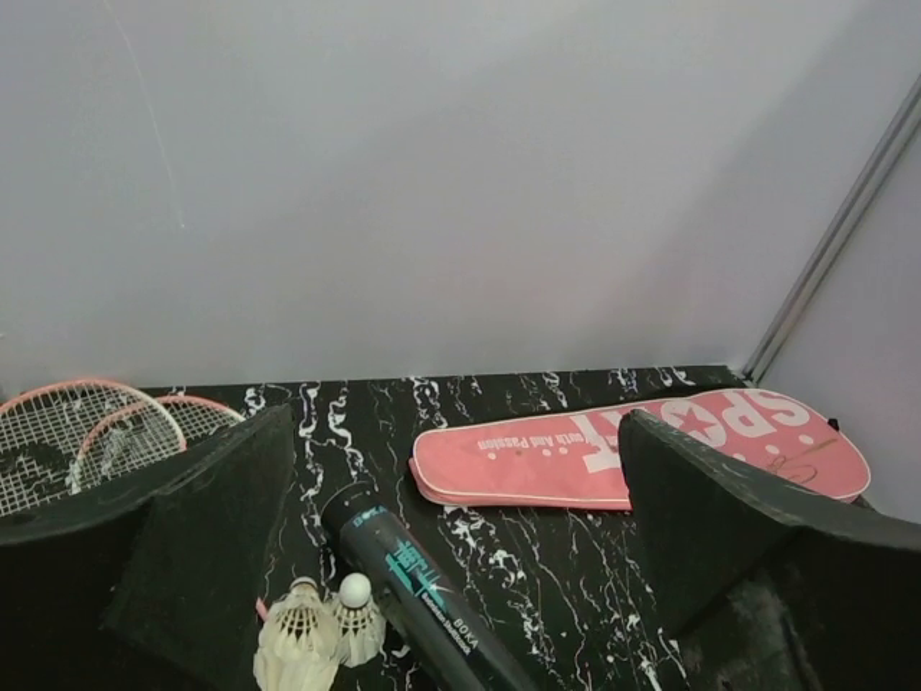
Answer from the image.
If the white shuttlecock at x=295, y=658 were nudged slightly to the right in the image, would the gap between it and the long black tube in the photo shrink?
yes

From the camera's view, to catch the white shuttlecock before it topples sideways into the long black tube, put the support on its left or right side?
right

